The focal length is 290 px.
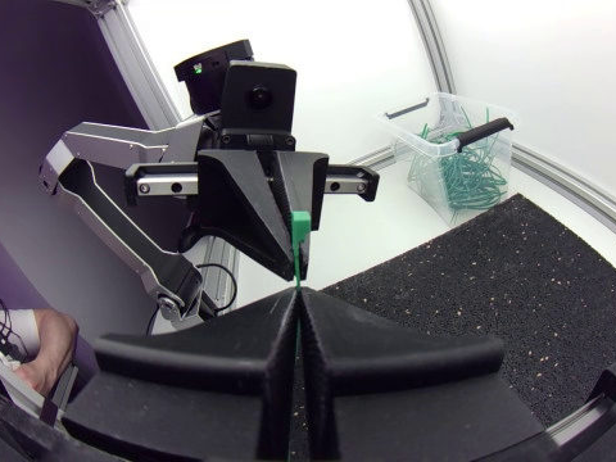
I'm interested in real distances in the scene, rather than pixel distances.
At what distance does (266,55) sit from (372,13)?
0.30 m

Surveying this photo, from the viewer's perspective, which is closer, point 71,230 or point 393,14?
point 393,14

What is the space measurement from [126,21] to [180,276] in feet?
2.06

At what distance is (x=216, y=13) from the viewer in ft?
1.76

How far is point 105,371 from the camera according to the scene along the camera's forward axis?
36 millimetres

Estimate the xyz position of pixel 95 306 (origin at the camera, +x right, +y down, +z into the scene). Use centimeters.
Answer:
(-106.9, 39.7, 115.8)

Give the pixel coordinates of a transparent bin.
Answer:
[448,154]

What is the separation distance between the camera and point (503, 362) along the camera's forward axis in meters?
0.26

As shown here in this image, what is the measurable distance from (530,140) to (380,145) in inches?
16.33

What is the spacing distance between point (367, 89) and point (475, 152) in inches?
15.58

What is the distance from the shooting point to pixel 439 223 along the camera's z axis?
50.6 cm

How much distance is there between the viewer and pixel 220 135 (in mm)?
170

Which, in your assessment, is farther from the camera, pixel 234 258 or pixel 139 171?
pixel 234 258

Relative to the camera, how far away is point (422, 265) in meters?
0.43

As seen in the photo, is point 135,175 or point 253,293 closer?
point 135,175

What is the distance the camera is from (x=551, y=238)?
1.117 feet

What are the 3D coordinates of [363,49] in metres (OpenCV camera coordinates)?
(0.146, -0.462, 0.632)

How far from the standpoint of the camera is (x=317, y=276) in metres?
0.53
